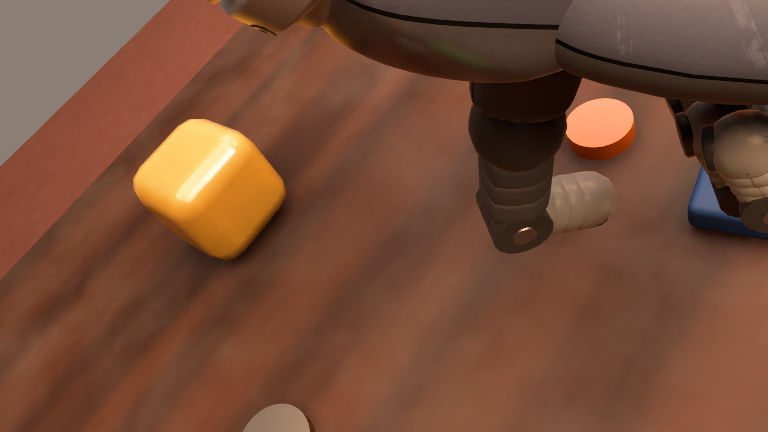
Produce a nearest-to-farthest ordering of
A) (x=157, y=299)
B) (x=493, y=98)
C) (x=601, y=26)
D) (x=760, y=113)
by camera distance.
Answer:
1. (x=601, y=26)
2. (x=760, y=113)
3. (x=493, y=98)
4. (x=157, y=299)

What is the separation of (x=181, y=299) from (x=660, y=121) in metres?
0.22

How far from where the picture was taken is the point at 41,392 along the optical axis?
0.30 metres

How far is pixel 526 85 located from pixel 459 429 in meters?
0.13

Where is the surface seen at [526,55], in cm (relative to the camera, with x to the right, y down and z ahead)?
(1.9, -2.1, 8.4)

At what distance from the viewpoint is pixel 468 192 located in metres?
0.27

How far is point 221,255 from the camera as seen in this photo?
0.29 m

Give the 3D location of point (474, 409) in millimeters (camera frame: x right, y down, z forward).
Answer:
(30, 65, 215)

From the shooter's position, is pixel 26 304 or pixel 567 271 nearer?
pixel 567 271

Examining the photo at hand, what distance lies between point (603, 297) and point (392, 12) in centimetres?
16.8

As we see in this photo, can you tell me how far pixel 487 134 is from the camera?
0.473 feet

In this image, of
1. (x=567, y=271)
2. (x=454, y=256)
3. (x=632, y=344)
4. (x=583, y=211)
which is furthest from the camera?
(x=454, y=256)

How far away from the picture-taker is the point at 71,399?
0.29 m

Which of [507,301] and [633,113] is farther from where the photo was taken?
[633,113]

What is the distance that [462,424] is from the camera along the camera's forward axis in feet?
0.70

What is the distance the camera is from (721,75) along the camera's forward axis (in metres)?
0.08

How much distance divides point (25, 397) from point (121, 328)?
0.06 meters

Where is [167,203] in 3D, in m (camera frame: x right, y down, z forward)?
(-0.091, -0.005, 0.269)

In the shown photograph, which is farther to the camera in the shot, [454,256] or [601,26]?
[454,256]

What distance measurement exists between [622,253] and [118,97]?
216.9 centimetres

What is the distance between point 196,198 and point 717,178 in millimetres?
199

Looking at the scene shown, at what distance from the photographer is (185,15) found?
229.6 centimetres

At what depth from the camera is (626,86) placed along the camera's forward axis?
8.6cm
